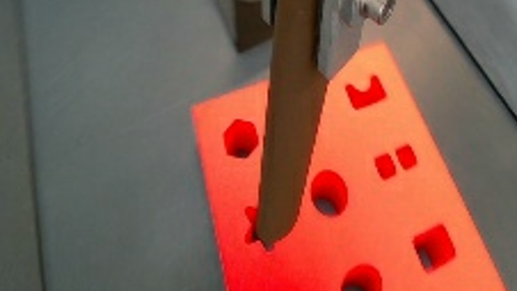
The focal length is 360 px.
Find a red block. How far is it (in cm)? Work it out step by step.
Location: (383, 257)
Endpoints: (223, 264), (453, 187)
Span in pixels = sqrt((453 - 223)^2 + (264 - 187)^2) = 243 px
Actual span: about 22.5 cm
Distance from the camera = focal length * actual span / span in pixels = 360 * 22.5 / 243 = 33.3 cm
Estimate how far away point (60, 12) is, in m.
0.480
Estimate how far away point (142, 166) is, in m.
0.392
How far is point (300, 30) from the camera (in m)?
0.130
